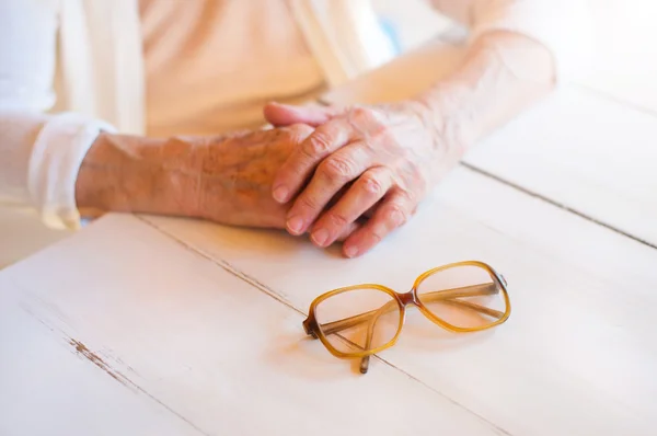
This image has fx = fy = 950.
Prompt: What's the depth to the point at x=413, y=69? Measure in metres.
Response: 0.856 metres

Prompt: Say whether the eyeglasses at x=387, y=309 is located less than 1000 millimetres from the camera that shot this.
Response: yes

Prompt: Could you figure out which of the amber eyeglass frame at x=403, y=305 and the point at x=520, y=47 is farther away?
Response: the point at x=520, y=47

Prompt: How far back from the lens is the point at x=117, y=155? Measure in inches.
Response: 28.1 inches

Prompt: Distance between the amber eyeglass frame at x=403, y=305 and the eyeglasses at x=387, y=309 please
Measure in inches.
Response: 0.4 inches

